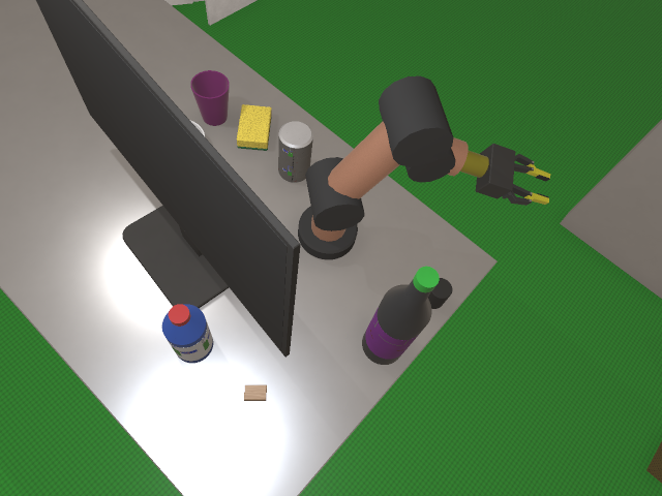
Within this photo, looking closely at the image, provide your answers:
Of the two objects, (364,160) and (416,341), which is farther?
(416,341)

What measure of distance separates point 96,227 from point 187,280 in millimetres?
214

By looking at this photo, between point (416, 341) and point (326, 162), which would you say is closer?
point (326, 162)

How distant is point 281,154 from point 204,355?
0.407m

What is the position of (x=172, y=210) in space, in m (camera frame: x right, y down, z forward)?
(-0.261, -0.062, 0.821)

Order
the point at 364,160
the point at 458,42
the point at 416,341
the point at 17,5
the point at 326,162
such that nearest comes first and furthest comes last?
the point at 364,160 → the point at 326,162 → the point at 416,341 → the point at 17,5 → the point at 458,42

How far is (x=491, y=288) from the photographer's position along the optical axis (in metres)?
1.973

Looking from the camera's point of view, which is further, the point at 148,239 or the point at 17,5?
the point at 17,5

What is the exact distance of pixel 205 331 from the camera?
781 millimetres

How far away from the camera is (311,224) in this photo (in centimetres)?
94.7

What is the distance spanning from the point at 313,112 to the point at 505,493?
170.4cm

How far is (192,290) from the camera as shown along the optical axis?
90.5cm

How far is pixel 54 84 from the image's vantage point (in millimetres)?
1102

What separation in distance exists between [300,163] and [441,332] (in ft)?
3.640

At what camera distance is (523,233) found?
2.109 m

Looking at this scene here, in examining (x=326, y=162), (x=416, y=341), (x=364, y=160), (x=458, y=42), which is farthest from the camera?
(x=458, y=42)

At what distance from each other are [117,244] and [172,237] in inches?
4.03

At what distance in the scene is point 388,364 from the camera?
2.909 ft

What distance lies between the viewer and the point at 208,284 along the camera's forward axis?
0.913m

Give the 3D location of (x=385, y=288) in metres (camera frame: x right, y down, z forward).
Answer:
(0.104, 0.078, 0.956)

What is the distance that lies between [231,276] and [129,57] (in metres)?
0.331

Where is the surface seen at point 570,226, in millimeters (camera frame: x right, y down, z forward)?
(1013, -90, 2114)

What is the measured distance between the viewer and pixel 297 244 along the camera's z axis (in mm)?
446
